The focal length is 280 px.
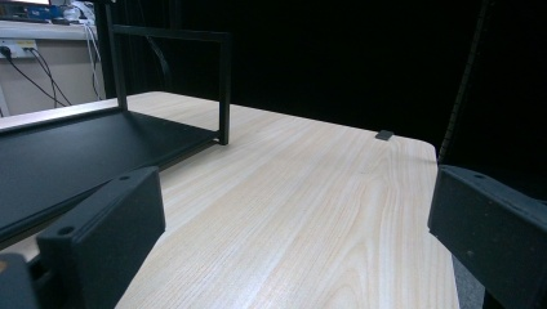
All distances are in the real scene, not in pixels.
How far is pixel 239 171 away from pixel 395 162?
201 mm

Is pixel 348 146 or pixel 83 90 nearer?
pixel 348 146

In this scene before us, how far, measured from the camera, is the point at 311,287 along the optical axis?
6.64 inches

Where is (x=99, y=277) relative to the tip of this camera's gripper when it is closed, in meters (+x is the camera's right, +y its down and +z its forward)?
(-0.047, 0.019, -0.053)

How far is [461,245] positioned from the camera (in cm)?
8.1

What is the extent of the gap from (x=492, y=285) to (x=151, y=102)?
1.923 ft

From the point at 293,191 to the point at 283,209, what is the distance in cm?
3.5

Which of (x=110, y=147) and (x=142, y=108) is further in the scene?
(x=142, y=108)

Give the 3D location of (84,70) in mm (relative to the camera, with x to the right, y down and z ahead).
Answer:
(-1073, -482, 1577)

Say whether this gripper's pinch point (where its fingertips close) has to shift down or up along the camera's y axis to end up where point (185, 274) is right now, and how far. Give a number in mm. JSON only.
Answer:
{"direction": "down", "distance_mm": 66}

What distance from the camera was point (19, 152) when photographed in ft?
0.964

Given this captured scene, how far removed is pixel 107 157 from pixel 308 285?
0.246 m

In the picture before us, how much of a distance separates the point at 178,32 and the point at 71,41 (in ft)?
5.169

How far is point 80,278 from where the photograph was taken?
0.055 m

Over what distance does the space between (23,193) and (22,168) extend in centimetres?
5.4

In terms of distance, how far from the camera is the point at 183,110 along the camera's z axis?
1.704 ft

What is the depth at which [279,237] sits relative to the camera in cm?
20.9

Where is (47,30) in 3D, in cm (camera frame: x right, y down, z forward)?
(-113.7, -62.7, 139.6)

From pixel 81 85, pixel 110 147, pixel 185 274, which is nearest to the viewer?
pixel 185 274

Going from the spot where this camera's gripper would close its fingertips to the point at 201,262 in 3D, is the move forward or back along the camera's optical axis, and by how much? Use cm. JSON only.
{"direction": "forward", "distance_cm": 6.7}

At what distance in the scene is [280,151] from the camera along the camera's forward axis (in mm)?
367

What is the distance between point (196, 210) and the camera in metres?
0.233

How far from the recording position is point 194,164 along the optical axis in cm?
31.3

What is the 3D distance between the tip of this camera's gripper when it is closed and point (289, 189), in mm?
165

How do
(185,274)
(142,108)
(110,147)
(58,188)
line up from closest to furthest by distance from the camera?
(185,274)
(58,188)
(110,147)
(142,108)

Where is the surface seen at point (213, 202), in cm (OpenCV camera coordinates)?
(-5.3, 4.2, 24.5)
